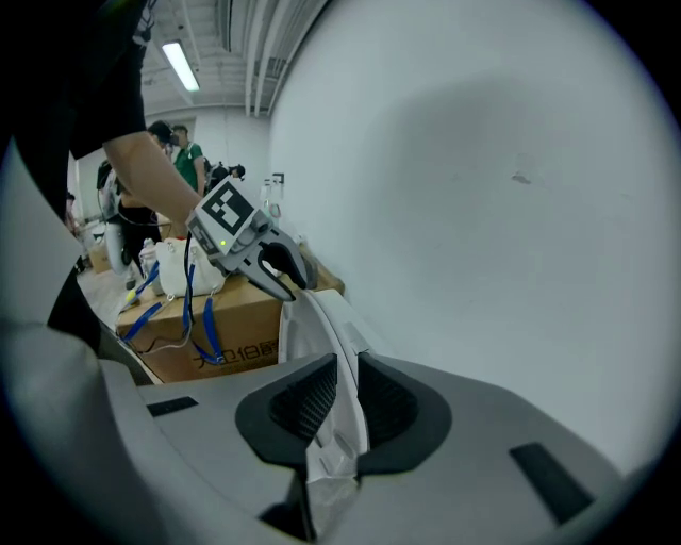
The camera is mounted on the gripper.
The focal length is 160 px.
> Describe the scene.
A gripper with dark ridged fingers is in the foreground beside a plain pale wall, with a white object between its fingers. Another handheld gripper bearing a black-and-white marker reaches in from the left, near a cardboard box with a white bag on it. Several people are in the background of the room.
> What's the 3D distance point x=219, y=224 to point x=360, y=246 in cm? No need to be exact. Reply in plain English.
Straight-line distance, point x=219, y=224 to point x=360, y=246: 39 centimeters.
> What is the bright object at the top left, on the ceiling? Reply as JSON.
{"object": "ceiling light"}
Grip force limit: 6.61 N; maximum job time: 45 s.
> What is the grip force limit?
6.61 N
